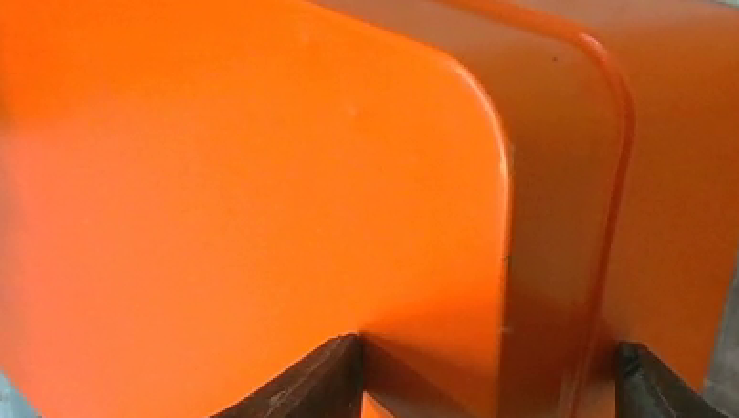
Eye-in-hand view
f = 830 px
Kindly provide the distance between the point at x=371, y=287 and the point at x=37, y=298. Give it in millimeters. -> 187 mm
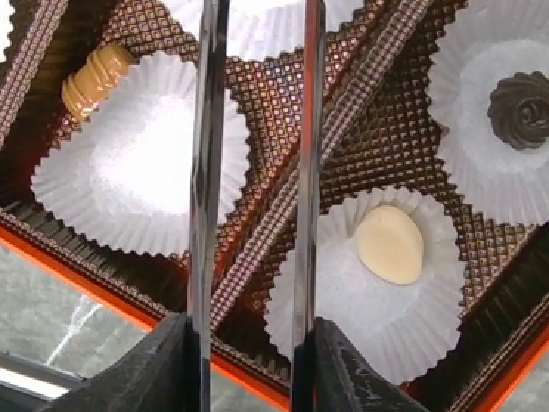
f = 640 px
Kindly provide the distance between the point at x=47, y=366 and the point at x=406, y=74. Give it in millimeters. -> 220 mm
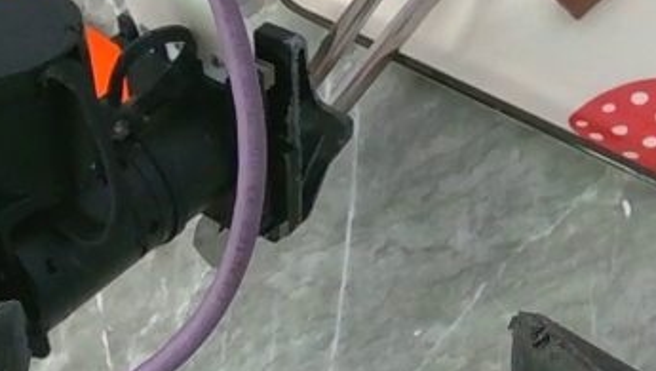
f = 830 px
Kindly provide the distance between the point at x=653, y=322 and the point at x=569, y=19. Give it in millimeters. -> 172 mm
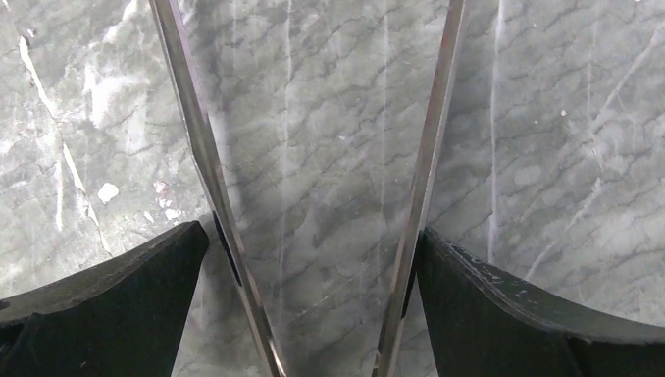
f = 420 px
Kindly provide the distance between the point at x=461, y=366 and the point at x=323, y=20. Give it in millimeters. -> 117 mm
